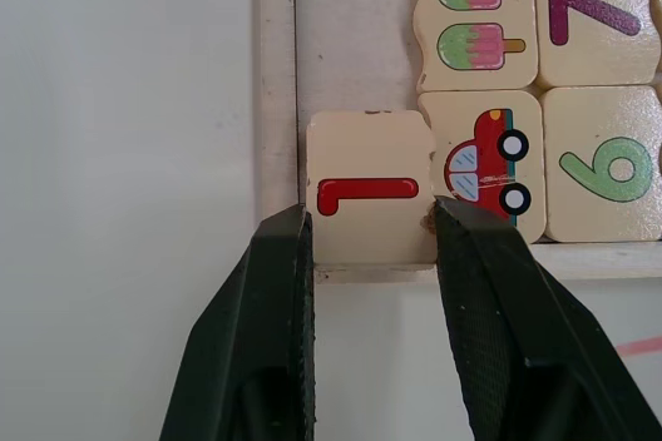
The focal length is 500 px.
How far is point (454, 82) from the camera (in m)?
0.112
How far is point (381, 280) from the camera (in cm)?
11.4
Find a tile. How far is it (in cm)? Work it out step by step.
Pixel: (603, 133)
Opposite edges: (602, 88), (609, 241)
Size in the image = √((609 - 602)² + (241 - 88)²) = 153 px
Actual size ≈ 3.5 cm
Distance = focal length · actual size / size in the image = 500 · 3.5 / 153 = 11.4 cm
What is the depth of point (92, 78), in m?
0.119
